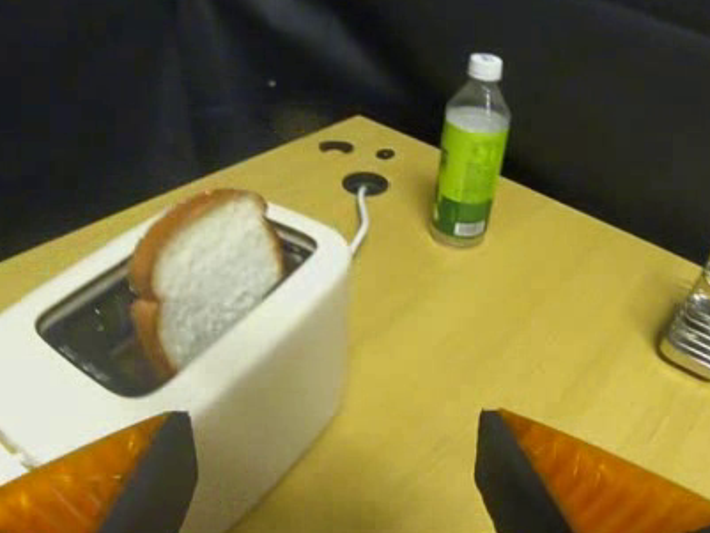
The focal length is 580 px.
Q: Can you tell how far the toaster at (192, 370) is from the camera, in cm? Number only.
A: 23.7
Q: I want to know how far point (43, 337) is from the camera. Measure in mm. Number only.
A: 241
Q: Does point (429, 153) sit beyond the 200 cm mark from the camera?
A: No
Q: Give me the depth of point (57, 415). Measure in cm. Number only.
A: 20.7
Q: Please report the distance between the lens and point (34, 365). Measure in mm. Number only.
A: 223
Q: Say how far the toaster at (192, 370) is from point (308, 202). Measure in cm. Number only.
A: 43.4
